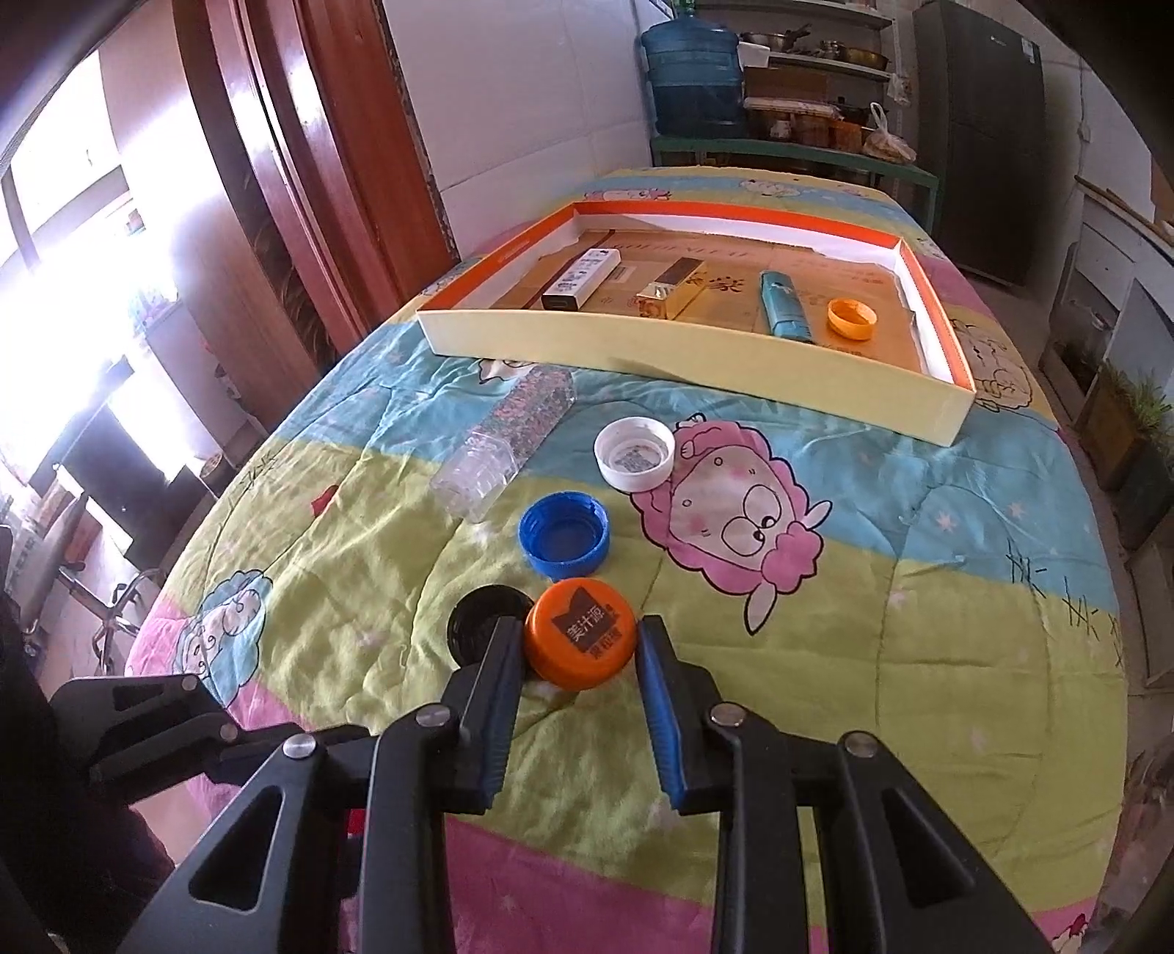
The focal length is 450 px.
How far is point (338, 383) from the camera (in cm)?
27.1
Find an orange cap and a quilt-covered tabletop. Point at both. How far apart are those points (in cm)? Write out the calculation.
Orange cap: at (581, 641), depth ≈ 11.2 cm
Quilt-covered tabletop: at (916, 623), depth ≈ 11.7 cm
Difference across the image ≈ 11.2 cm
Depth difference = 11.7 − 11.2 = 0.5 cm
Distance = √(difference across the image² + depth difference²) = √(11.2² + 0.5²) = 11.2 cm
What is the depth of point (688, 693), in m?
0.09
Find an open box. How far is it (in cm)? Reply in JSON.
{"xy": [696, 346], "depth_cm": 18.4}
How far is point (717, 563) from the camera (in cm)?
14.6
